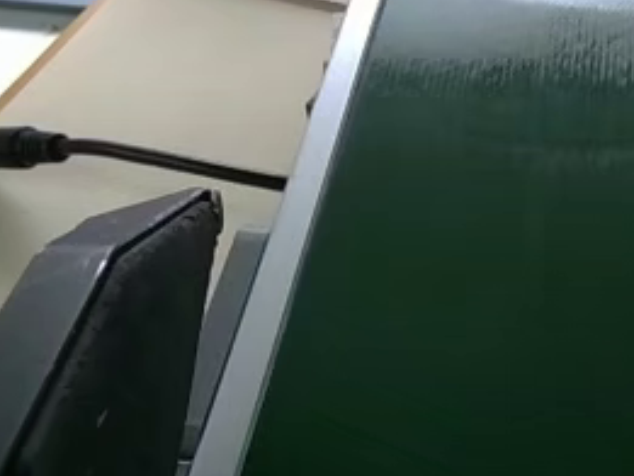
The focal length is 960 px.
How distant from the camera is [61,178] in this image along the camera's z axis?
252 millimetres

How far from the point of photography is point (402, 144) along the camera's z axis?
15.1 centimetres

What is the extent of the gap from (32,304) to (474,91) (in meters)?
0.10

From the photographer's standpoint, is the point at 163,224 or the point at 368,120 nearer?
the point at 163,224

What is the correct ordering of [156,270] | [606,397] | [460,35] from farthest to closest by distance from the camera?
[460,35], [606,397], [156,270]

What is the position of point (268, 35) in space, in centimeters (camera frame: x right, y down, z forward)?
(-1.3, -5.7, 27.0)

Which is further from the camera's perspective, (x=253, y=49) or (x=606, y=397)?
(x=253, y=49)

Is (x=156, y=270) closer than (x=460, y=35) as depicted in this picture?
Yes

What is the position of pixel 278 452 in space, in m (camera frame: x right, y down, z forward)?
(-0.004, 0.026, 0.118)

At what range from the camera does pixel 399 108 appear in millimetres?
156

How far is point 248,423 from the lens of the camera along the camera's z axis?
0.397ft

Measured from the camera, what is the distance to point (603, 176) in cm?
14.2

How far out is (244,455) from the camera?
0.12 m

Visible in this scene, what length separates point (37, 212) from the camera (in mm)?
246

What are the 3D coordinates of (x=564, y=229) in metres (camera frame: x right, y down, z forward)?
(0.036, -0.001, 0.137)

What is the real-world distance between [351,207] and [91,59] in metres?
0.16

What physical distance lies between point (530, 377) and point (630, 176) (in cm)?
3.9

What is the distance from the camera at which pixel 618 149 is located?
0.14m

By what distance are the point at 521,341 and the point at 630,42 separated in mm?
64

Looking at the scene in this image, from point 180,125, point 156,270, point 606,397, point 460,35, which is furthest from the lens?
point 180,125

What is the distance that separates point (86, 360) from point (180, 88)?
0.20 metres

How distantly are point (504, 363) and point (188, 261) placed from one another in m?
0.05

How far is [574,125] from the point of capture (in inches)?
5.89
